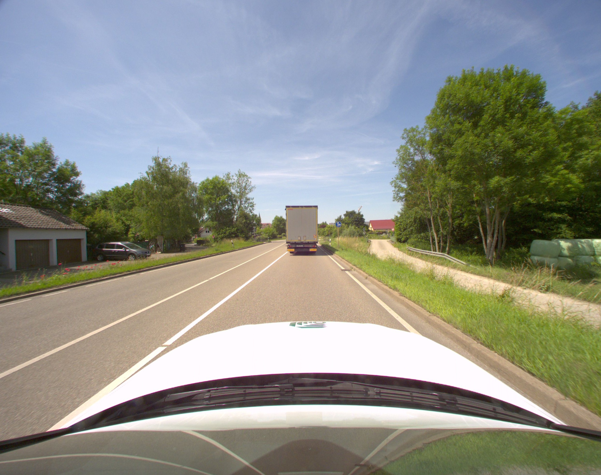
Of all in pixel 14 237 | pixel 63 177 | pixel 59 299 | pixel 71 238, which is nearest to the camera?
pixel 59 299

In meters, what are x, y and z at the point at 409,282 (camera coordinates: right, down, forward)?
(2.81, 1.22, 6.06)

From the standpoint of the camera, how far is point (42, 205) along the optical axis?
67.1ft

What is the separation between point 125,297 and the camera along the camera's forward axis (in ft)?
19.2

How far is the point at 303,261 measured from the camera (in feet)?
44.4

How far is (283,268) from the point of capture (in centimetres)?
1073

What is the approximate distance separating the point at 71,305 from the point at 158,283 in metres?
2.48

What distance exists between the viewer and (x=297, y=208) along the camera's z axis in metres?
19.7

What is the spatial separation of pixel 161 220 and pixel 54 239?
12.2 m

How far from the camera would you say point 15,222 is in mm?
15758

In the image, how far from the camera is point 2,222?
14995mm

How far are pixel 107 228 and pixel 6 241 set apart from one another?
712cm

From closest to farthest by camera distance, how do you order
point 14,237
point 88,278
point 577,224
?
point 88,278 < point 14,237 < point 577,224

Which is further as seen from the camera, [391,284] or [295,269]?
[295,269]

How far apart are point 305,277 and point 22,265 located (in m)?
21.7

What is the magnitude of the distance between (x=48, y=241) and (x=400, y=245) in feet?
114

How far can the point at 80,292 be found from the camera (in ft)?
21.3

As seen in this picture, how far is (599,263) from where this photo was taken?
1622 cm

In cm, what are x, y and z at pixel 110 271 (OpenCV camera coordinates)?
(-784, 142, 909)

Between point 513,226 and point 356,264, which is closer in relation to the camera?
point 356,264

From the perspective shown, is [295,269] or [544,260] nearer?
[295,269]

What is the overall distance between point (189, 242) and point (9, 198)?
1931 inches

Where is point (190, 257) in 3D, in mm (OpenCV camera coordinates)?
(-7884, 1460, 15558)
